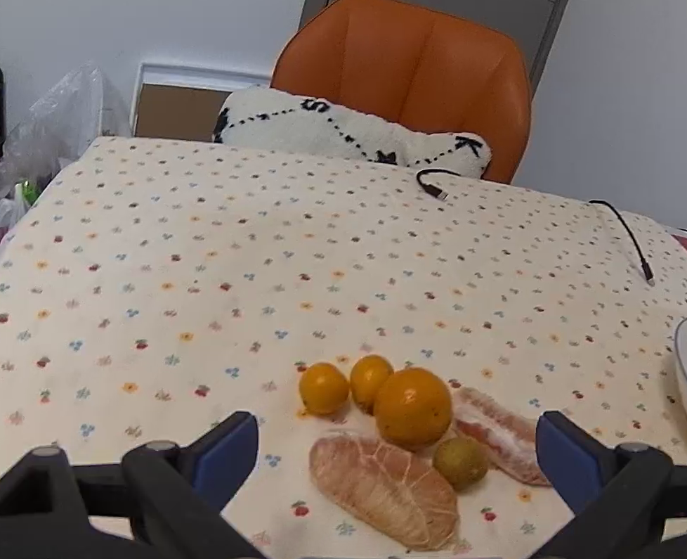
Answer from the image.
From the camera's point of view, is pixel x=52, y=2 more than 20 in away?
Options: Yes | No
Yes
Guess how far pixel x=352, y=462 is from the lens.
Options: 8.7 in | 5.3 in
8.7 in
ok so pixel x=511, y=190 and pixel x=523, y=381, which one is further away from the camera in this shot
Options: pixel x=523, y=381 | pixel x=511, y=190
pixel x=511, y=190
